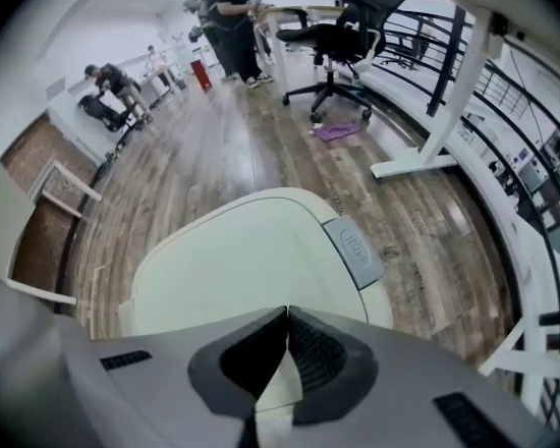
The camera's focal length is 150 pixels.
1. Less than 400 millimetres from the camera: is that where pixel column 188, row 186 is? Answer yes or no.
no
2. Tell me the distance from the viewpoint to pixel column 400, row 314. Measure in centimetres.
38 centimetres
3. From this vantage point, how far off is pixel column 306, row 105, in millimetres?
1038 millimetres
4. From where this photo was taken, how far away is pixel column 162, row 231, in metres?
0.72 metres
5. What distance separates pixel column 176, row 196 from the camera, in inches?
32 inches
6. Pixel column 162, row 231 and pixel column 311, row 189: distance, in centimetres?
79 centimetres
